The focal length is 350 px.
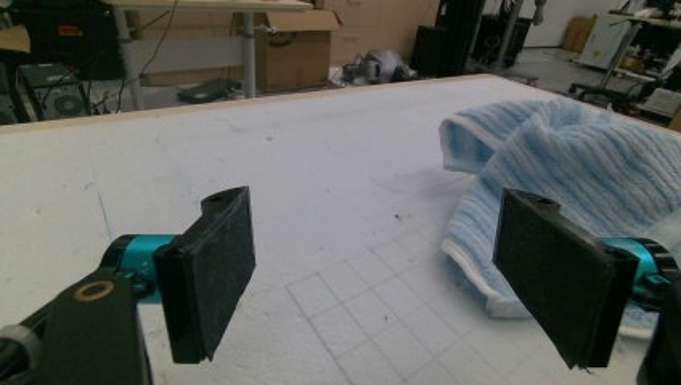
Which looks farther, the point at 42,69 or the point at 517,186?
the point at 42,69

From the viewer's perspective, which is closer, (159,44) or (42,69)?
(42,69)

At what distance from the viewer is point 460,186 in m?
0.295

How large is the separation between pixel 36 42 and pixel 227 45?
43.00 inches

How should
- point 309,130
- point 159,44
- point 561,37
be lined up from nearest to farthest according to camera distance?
point 309,130 → point 159,44 → point 561,37

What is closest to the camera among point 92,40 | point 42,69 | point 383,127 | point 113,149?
point 113,149

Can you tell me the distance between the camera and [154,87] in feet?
7.351

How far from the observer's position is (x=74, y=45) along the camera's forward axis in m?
1.990

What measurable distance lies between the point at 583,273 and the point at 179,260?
0.079 meters

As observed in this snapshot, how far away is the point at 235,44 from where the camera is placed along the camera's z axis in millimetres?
1832

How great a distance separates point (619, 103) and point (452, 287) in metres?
3.688

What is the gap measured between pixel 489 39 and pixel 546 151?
3698mm

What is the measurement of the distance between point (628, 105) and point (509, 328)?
365.4cm

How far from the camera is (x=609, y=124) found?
8.63 inches

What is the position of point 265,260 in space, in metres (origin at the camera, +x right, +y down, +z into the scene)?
(-0.043, 0.039, 0.201)

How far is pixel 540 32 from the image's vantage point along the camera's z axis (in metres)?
4.178

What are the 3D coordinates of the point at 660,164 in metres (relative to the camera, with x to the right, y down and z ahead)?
(0.192, -0.017, 0.208)

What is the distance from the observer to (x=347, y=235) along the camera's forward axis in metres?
0.227

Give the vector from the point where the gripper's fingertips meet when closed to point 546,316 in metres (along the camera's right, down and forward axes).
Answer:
(0.039, 0.022, -0.032)

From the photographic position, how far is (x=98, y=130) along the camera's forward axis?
317 mm

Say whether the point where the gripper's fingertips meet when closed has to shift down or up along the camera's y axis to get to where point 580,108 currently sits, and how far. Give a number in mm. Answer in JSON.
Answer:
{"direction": "up", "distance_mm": 65}

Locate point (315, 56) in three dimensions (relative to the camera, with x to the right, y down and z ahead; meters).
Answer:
(-0.176, -0.951, 2.439)

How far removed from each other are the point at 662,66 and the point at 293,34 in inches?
128.62

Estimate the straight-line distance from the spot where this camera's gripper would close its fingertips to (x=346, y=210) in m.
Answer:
0.135

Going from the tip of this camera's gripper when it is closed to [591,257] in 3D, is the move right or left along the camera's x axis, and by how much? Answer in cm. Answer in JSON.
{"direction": "right", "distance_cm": 3.9}

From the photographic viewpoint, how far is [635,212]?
0.208 metres

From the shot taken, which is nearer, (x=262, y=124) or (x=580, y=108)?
(x=580, y=108)
